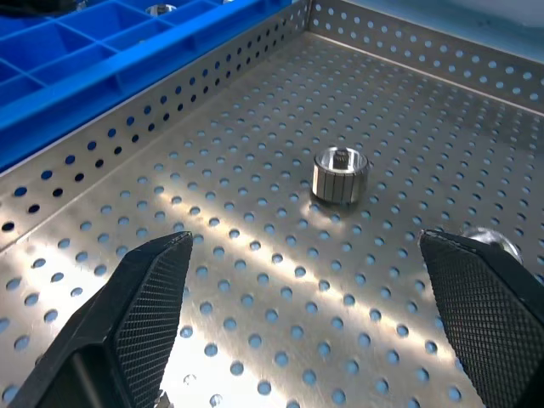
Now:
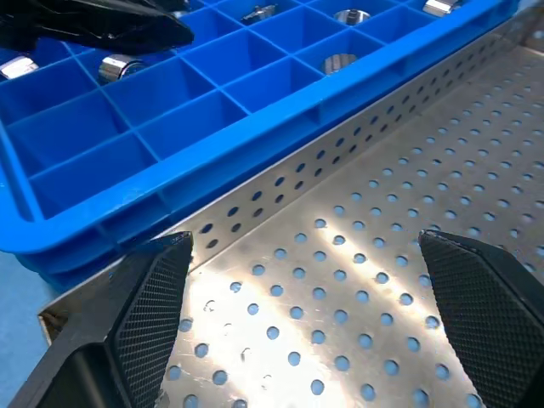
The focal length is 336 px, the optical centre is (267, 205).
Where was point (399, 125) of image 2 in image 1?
[210, 96]
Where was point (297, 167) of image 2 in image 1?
[108, 132]
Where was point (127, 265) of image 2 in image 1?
on the gripper
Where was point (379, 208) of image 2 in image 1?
[194, 161]
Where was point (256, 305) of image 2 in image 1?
[85, 254]
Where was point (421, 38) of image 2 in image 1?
[204, 21]
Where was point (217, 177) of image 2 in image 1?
[20, 143]
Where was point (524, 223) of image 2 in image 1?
[306, 155]
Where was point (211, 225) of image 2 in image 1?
[24, 189]
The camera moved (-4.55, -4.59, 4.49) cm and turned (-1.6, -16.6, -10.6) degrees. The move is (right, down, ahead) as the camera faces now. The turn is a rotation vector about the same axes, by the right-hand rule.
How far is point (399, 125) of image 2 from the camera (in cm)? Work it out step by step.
In image 1: (210, 96)
Lens distortion: small
With the camera's turn undone = (210, 96) rotated by (1.6, 16.6, 10.6) degrees = (330, 86)
Disparity in x = 330 - 399 = -69 px
Pixels from centre = 330 - 267 = 63 px
Depth = (focal length · move right - pixels from centre · move ahead) / disparity = (336 · (-4.55) - 63 · 4.49) / (-69) = (-1528.8 - 282.87) / (-69) = -1811.67 / (-69) = 26.3 cm
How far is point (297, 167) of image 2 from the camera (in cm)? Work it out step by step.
In image 1: (108, 132)
Lens distortion: small
With the camera's turn undone = (108, 132) rotated by (1.6, 16.6, 10.6) degrees = (230, 111)
Disparity in x = 230 - 297 = -67 px
Pixels from centre = 230 - 267 = -37 px
Depth = (focal length · move right - pixels from centre · move ahead) / disparity = (336 · (-4.55) - (-37) · 4.49) / (-67) = (-1528.8 - (-166.13)) / (-67) = -1362.67 / (-67) = 20.3 cm
